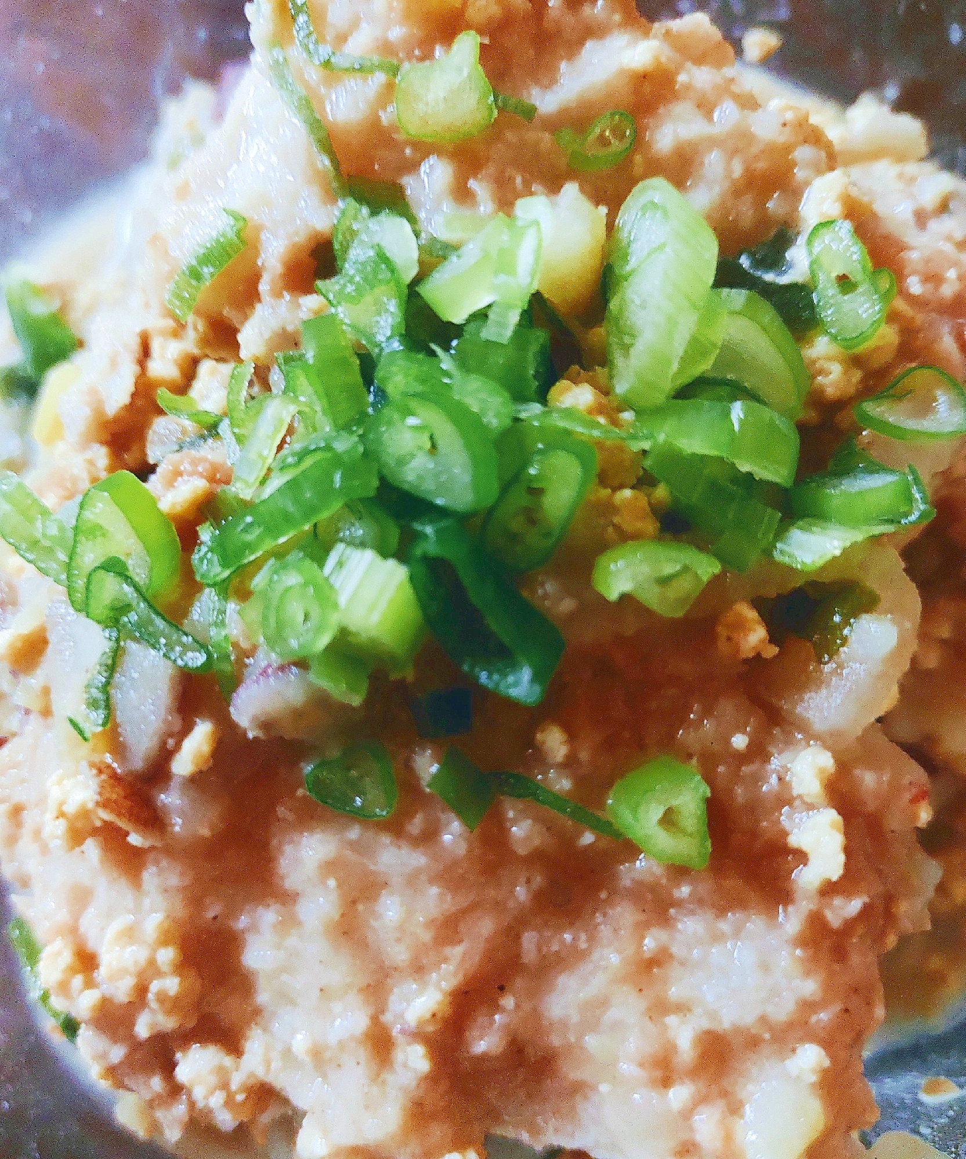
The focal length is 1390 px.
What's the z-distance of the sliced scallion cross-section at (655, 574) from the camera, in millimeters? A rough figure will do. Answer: 105 millimetres
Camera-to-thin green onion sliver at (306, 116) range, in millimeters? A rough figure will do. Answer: 118 millimetres
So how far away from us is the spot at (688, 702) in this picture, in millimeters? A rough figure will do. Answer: 112 millimetres
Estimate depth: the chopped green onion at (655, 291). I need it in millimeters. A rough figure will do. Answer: 107 millimetres
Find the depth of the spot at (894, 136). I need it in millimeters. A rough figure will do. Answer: 140 millimetres
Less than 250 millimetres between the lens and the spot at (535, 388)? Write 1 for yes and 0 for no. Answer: 1
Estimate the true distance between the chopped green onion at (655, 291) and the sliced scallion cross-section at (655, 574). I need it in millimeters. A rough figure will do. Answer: 22 millimetres
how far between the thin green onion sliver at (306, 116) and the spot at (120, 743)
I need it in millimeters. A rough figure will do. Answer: 55 millimetres
